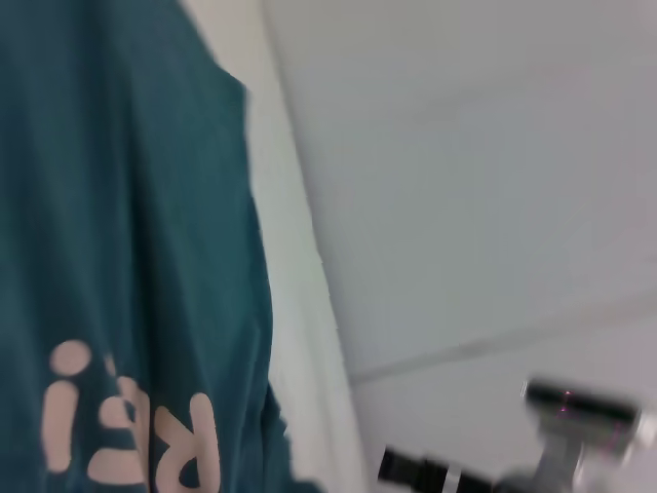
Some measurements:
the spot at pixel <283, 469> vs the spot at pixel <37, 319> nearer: spot at pixel <37, 319>
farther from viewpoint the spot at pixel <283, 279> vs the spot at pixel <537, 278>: spot at pixel <537, 278>
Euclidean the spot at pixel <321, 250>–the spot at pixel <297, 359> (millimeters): 373
